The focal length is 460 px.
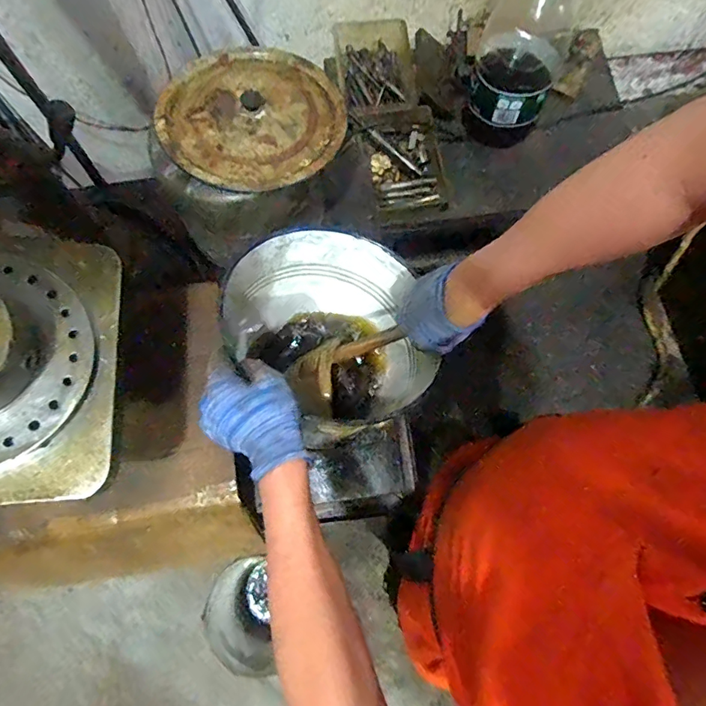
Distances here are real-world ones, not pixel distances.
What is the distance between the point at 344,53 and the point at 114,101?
549 millimetres

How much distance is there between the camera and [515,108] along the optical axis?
98.9 cm

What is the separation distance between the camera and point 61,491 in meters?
0.440

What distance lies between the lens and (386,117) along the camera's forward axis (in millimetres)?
1057

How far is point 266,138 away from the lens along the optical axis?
62.5cm

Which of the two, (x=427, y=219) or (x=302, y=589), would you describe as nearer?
(x=302, y=589)

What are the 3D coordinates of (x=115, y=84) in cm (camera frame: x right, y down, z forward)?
(-52.0, -58.8, 101.3)

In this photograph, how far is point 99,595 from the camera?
4.168ft

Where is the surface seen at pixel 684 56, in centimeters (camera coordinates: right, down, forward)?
(106.8, -95.6, 149.2)

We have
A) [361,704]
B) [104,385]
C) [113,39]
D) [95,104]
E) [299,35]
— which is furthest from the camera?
[299,35]

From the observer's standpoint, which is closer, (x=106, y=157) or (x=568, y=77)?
(x=568, y=77)

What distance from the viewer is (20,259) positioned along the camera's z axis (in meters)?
0.478

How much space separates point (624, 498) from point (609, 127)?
4.000 ft

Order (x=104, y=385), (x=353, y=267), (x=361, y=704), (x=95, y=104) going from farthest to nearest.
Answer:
(x=95, y=104) → (x=353, y=267) → (x=104, y=385) → (x=361, y=704)

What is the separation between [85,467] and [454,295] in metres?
0.386

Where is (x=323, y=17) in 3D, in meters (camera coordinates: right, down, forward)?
(-0.075, -0.864, 1.190)

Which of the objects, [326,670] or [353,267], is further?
[353,267]

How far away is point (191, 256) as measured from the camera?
75.4cm

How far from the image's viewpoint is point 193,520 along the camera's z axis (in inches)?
24.92

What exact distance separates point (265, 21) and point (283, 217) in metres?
0.853

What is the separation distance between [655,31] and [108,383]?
70.03 inches

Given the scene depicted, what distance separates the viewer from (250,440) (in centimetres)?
38.8

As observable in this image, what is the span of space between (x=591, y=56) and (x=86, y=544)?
1.492m
